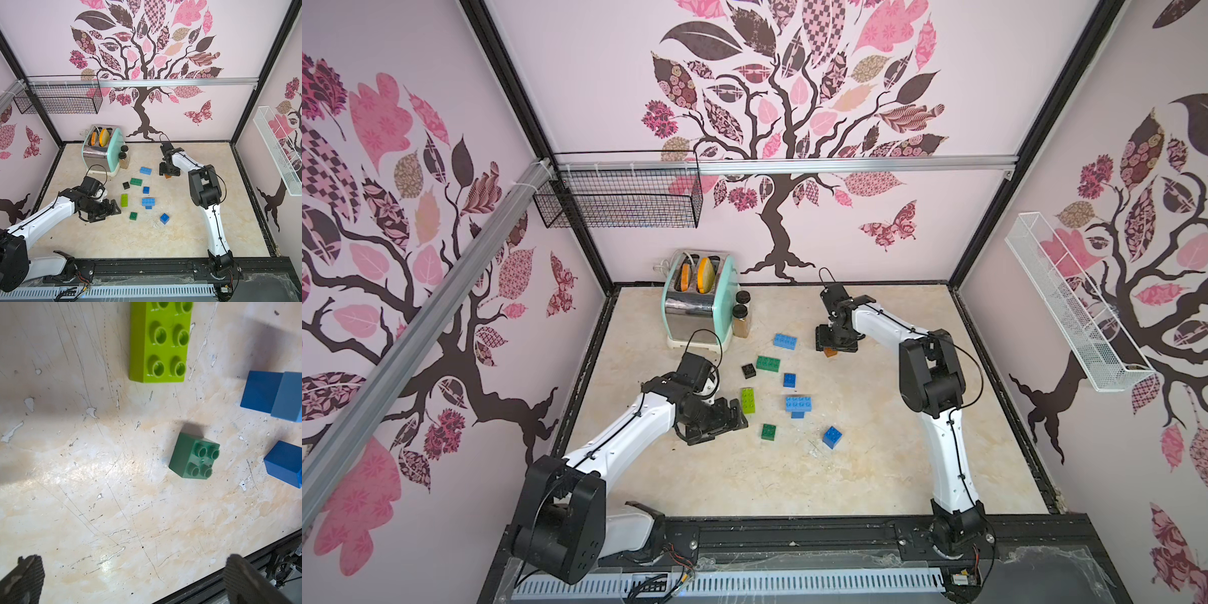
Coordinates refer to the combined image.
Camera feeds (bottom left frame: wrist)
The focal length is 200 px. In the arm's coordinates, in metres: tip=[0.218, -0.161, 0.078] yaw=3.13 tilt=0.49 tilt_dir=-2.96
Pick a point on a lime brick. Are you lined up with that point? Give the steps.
Lime brick: at (161, 330)
Going straight down, the gripper lands at: (88, 492)
Gap right in the image ≈ 0.042 m
Gap up in the image ≈ 0.098 m
Image right, in the arm's axes = (cos(yaw), sin(yaw)) = (cos(3.13), sin(3.13)) = (-1.000, 0.012)
Image up, in the arm's axes = (-sin(yaw), cos(yaw)) = (-0.012, -1.000)
Move = gap right × image right + gap up × image up = 0.042 × (-1.000, 0.012) + 0.098 × (-0.012, -1.000) = (-0.043, -0.097) m
Target = tip + move = (0.218, -0.161) + (-0.043, -0.097) = (0.175, -0.258) m
Distance to move = √((-0.043)² + (-0.097)²) = 0.106 m
Lined up (within 0.02 m)? 0.106 ≥ 0.02, so no
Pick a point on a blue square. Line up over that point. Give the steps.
Blue square: at (259, 392)
Going straight down, the gripper lands at: (88, 492)
Gap right in the image ≈ 0.155 m
Gap up in the image ≈ 0.061 m
Image right, in the arm's axes = (cos(yaw), sin(yaw)) = (cos(3.13), sin(3.13)) = (-1.000, 0.012)
Image up, in the arm's axes = (-sin(yaw), cos(yaw)) = (-0.012, -1.000)
Move = gap right × image right + gap up × image up = 0.155 × (-1.000, 0.012) + 0.061 × (-0.012, -1.000) = (-0.156, -0.059) m
Target = tip + move = (0.218, -0.161) + (-0.156, -0.059) = (0.062, -0.220) m
Distance to move = √((-0.156)² + (-0.059)²) = 0.167 m
Lined up before the move (within 0.02 m)? 0.167 ≥ 0.02, so no
